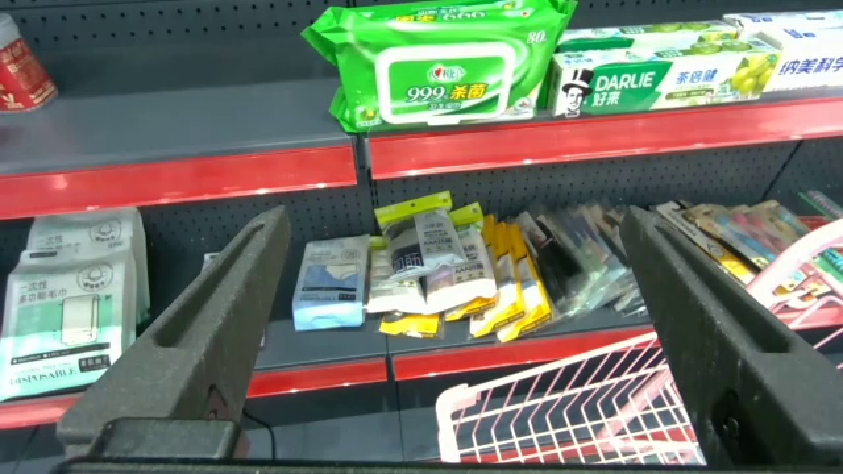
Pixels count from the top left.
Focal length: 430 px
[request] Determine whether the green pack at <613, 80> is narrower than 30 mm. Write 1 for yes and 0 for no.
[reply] 0
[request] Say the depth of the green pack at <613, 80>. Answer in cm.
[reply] About 41.1 cm
